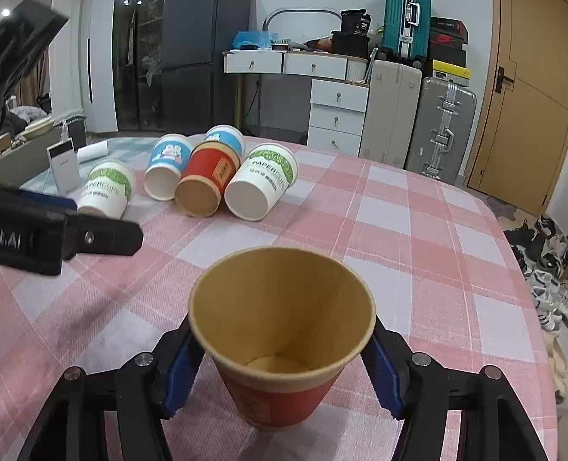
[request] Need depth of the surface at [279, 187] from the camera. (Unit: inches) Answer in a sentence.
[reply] The z-distance from the camera to the surface at [279, 187] is 11.9 in.
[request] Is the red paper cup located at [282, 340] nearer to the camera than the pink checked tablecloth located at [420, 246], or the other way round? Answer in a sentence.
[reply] Checking the pink checked tablecloth located at [420, 246] against the red paper cup located at [282, 340], the one with less depth is the red paper cup.
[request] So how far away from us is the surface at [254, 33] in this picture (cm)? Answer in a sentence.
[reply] From the viewpoint of this photo, the surface at [254, 33] is 155.3 cm away.
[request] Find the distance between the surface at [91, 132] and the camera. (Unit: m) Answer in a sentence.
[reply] The surface at [91, 132] is at a depth of 2.517 m.
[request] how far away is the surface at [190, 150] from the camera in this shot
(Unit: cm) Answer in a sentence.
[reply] From the viewpoint of this photo, the surface at [190, 150] is 35.6 cm away.
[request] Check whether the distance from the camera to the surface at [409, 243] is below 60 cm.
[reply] yes
